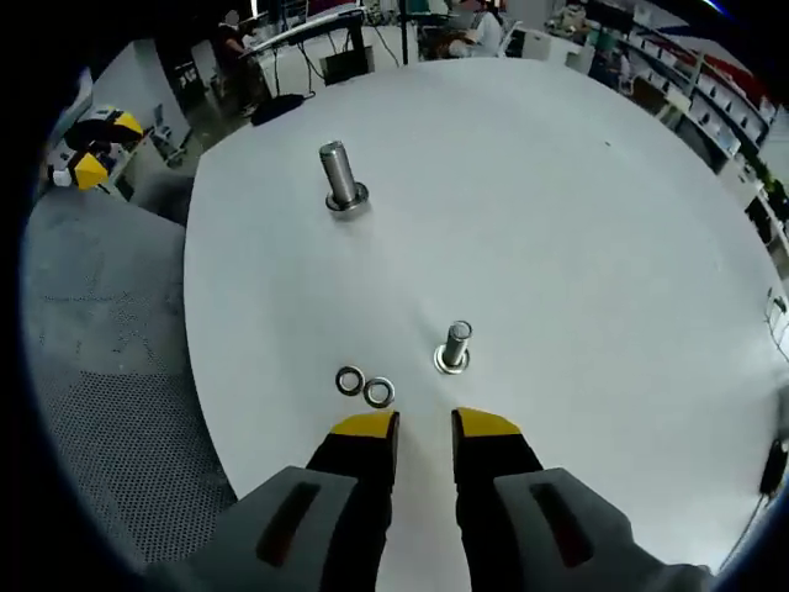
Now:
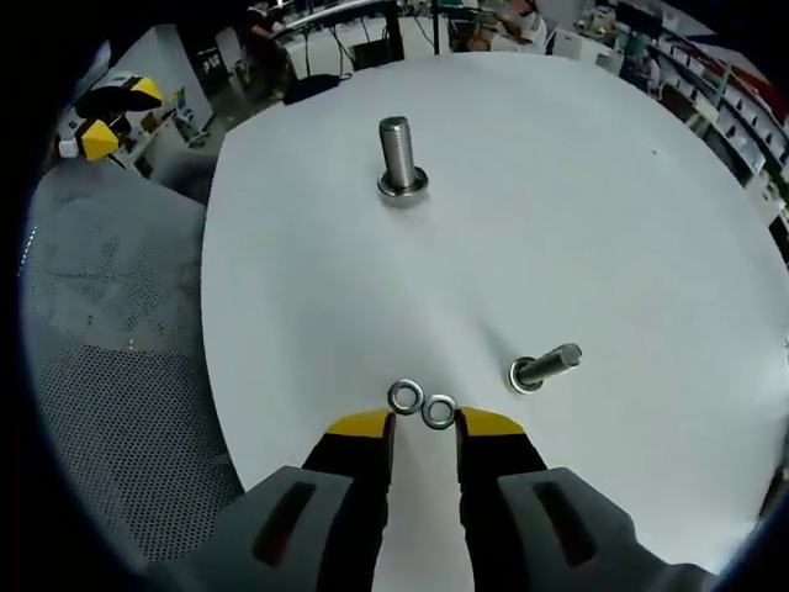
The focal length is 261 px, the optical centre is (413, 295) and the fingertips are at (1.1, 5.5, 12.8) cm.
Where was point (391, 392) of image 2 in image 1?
[338, 379]
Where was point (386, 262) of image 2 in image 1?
[333, 268]
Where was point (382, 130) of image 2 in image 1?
[322, 155]
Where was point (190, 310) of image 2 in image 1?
[174, 329]
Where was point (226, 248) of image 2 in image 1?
[204, 266]
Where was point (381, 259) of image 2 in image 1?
[329, 266]
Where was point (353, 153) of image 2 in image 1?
[310, 172]
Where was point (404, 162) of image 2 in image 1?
[345, 180]
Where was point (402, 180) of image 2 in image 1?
[345, 196]
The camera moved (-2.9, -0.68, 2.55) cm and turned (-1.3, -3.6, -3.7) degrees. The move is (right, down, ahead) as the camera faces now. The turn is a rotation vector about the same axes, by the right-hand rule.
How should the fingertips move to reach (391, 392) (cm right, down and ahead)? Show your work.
Match in image 1: (338, 379)
Lens distortion: too large to triangulate
Depth by eye ~ 13.4 cm
Right of the camera ~ -1.2 cm
Down from the camera ~ 5.2 cm
From the fingertips = (right, down, depth) - fingertips = (-1.2, 5.2, 13.4) - (1.1, 5.5, 12.8) = (-2.3, -0.3, 0.6) cm
Between the fingers? maybe
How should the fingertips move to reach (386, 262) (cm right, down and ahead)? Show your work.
Match in image 1: (333, 268)
Lens distortion: too large to triangulate
Depth by eye ~ 16.9 cm
Right of the camera = (x - centre x) * depth / focal length = (386 - 413) * 16.9 / 261 = -1.7 cm
Down from the camera = (y - centre y) * depth / focal length = (262 - 295) * 16.9 / 261 = -2.1 cm
From the fingertips = (right, down, depth) - fingertips = (-1.7, -2.1, 16.9) - (1.1, 5.5, 12.8) = (-2.8, -7.6, 4.1) cm
Between the fingers? no
